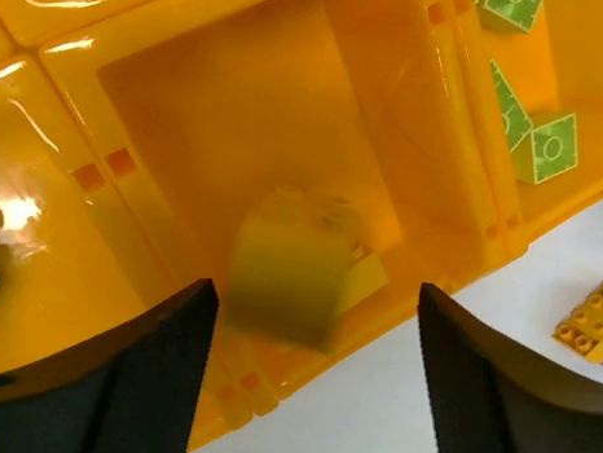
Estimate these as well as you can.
**Give me the range from the camera to the blurred yellow lego at column 298, row 267. A rough figure will do.**
about 166 millimetres

**Is the gap between the camera and the point at column 186, row 143 smaller than 100 millimetres?**
no

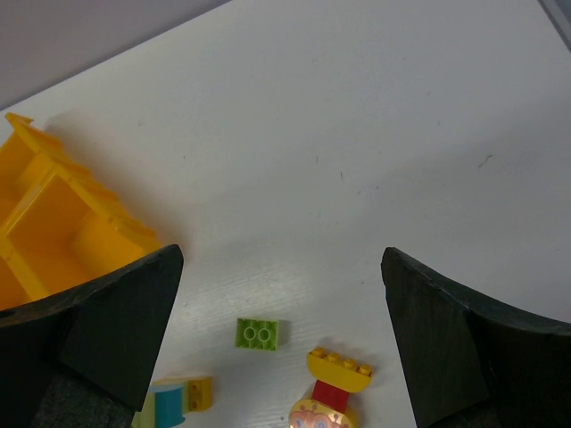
**Give me the range from the camera to the green brick at column 260, row 334. A rough figure will do.**
about 367 millimetres

**Is the gap between the camera and the point at column 94, row 28 smaller than 1000 millimetres?**
yes

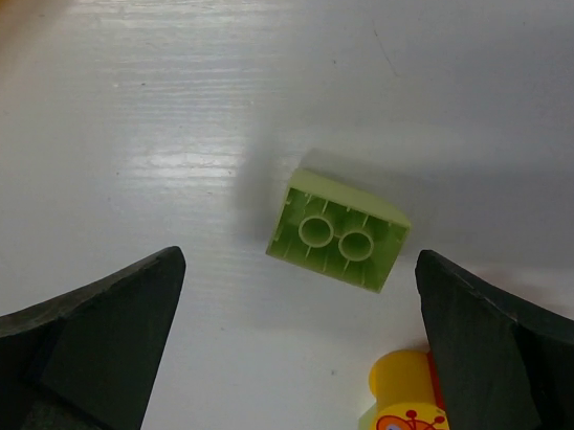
**Give me the range from the camera to the table at column 300, row 362. A rough figure will do.**
about 206 millimetres

**Is the gap between the camera and the light green brick at column 338, row 232 smaller than 110 millimetres?**
no

